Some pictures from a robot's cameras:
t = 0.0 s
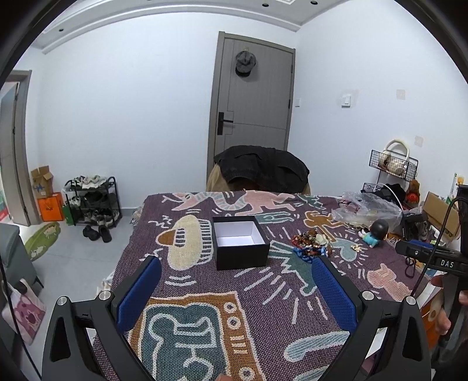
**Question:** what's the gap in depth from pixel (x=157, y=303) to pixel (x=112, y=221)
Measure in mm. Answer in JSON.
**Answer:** {"result_mm": 1329}

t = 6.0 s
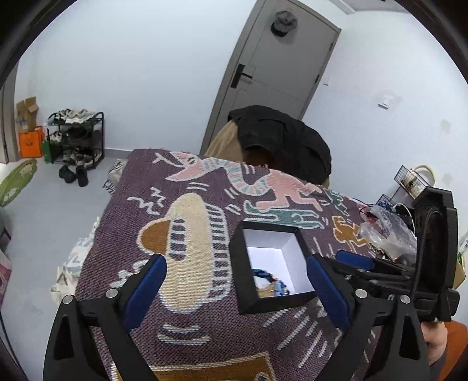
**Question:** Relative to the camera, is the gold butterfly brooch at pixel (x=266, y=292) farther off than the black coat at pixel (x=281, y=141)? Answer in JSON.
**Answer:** {"result": false}

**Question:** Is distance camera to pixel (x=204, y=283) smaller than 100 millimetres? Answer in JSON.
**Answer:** {"result": false}

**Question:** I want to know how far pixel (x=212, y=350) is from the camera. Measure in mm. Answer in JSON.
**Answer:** {"result_mm": 153}

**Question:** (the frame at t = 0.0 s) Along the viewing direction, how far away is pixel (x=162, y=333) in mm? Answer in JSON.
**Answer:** {"result_mm": 198}

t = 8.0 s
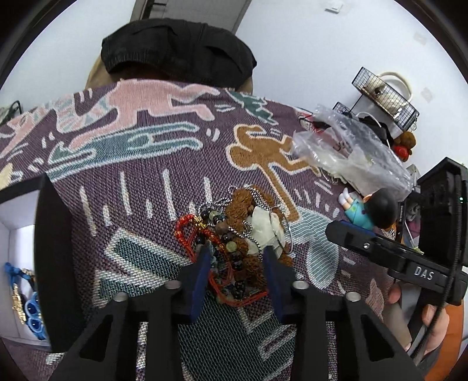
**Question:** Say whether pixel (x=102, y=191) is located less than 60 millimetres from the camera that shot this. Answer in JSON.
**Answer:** {"result": false}

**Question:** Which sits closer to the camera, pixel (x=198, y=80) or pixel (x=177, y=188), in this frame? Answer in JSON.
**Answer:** {"result": "pixel (x=177, y=188)"}

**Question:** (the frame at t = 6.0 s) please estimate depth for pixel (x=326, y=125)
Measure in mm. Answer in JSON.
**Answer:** {"result_mm": 1319}

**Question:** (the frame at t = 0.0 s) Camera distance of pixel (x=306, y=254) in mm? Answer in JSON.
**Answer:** {"result_mm": 399}

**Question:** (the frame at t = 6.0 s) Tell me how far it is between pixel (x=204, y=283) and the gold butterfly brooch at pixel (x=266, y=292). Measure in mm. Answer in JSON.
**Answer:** {"result_mm": 83}

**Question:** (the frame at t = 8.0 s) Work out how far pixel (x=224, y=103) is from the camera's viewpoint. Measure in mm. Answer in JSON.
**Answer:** {"result_mm": 320}

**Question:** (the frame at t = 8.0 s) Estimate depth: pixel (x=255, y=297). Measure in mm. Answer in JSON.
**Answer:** {"result_mm": 122}

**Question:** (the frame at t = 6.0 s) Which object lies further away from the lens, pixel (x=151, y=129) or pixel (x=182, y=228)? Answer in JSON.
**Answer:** {"result": "pixel (x=151, y=129)"}

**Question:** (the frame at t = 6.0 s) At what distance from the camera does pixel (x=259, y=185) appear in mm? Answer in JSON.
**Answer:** {"result_mm": 465}

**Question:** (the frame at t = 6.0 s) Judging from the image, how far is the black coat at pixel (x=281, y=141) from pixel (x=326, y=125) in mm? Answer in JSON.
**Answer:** {"result_mm": 1001}

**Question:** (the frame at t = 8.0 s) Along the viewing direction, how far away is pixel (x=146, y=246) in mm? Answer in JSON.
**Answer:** {"result_mm": 136}

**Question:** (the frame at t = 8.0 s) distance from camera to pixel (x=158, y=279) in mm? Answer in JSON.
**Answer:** {"result_mm": 125}

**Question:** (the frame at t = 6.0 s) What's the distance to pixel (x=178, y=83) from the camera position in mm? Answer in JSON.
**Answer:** {"result_mm": 1235}

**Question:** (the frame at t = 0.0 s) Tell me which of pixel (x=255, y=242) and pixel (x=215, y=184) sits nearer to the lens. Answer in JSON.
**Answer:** {"result": "pixel (x=255, y=242)"}

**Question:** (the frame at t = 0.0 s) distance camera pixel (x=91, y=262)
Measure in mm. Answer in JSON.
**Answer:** {"result_mm": 1105}

